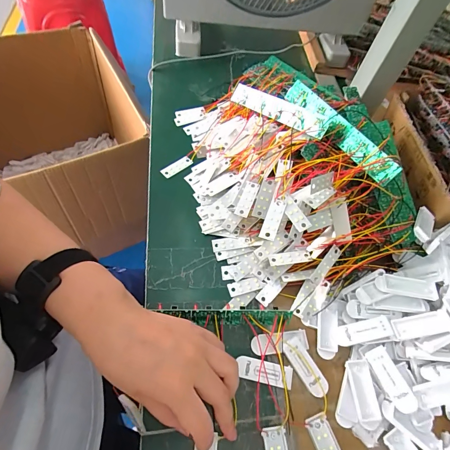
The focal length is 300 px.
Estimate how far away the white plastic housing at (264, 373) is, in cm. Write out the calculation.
Edge pixels: (238, 366), (292, 379)
True span ≈ 5.5 cm
Span in the image = √((292 - 238)² + (379 - 366)²) = 56 px
Depth = focal length · true span / span in the image = 300 · 5.5 / 56 = 29.5 cm
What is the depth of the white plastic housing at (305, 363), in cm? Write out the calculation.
Edge pixels: (288, 339), (324, 396)
True span ≈ 6.7 cm
Span in the image = √((324 - 288)² + (396 - 339)²) = 67 px
Depth = focal length · true span / span in the image = 300 · 6.7 / 67 = 30.0 cm
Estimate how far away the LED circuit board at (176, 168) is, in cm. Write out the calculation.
Edge pixels: (163, 175), (190, 158)
True span ≈ 4.5 cm
Span in the image = √((190 - 163)² + (175 - 158)²) = 32 px
Depth = focal length · true span / span in the image = 300 · 4.5 / 32 = 42.2 cm
